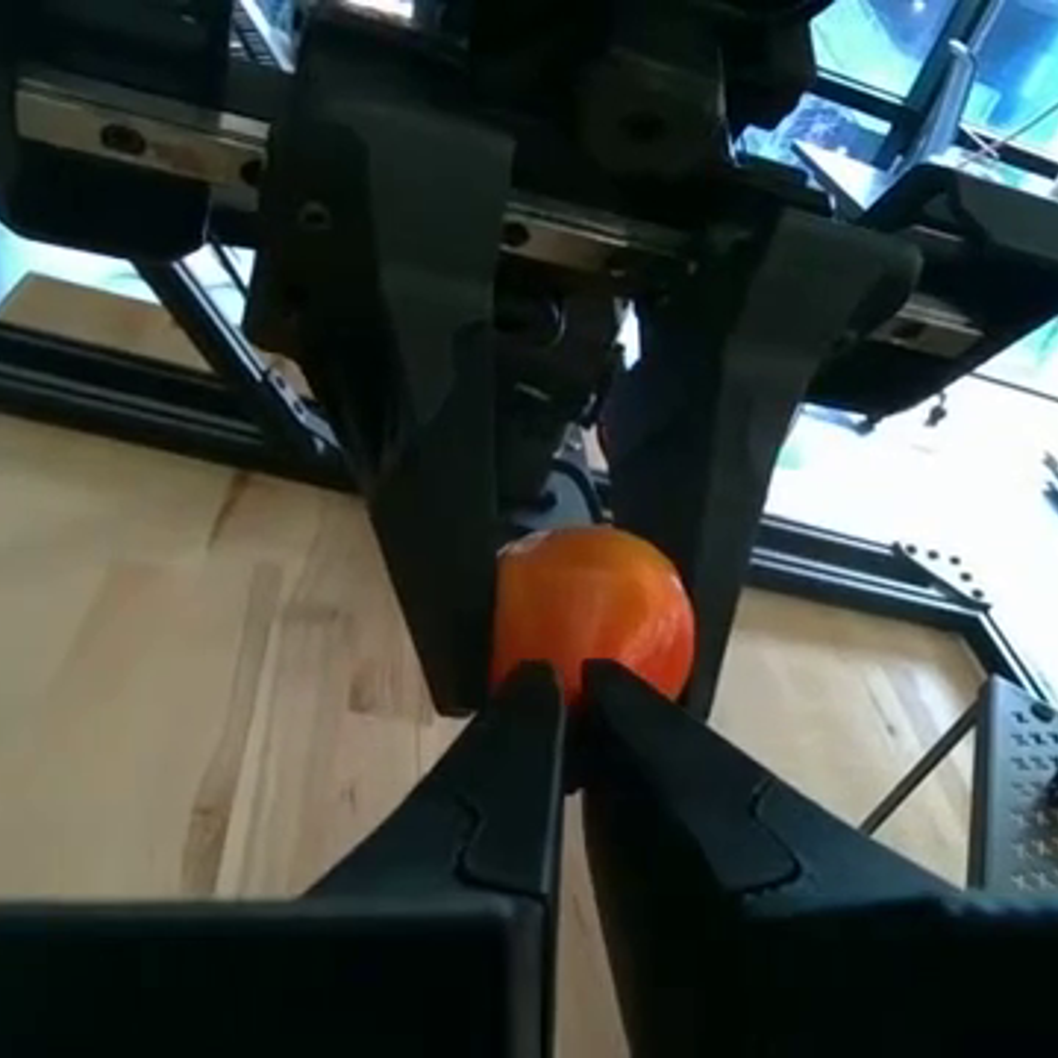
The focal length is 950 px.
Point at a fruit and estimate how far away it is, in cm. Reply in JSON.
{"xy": [592, 592], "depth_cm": 12.1}
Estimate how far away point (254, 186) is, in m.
0.150
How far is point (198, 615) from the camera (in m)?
0.485
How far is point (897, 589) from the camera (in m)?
0.699
